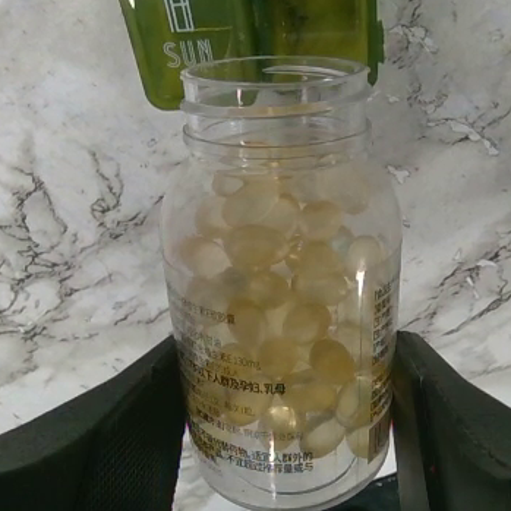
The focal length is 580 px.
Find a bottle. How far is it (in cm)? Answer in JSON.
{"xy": [283, 224], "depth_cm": 9.9}
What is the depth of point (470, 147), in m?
0.175
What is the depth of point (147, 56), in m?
0.135
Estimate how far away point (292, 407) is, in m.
0.112
